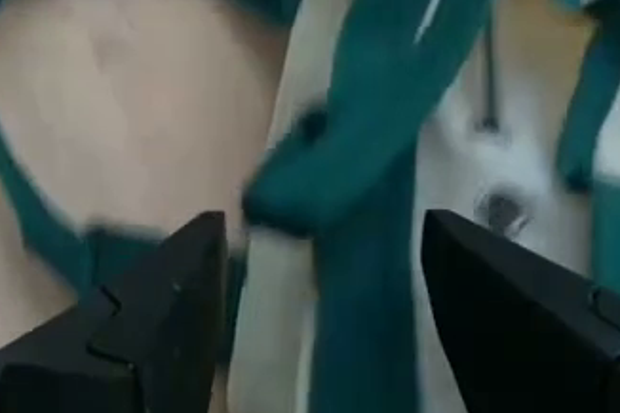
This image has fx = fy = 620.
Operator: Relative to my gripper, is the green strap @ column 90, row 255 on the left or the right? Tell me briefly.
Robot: left
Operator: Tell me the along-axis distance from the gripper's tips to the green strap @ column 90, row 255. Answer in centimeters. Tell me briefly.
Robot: 2.6 centimetres in the pointing direction.
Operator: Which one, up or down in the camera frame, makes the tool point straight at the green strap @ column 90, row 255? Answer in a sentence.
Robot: Go down.
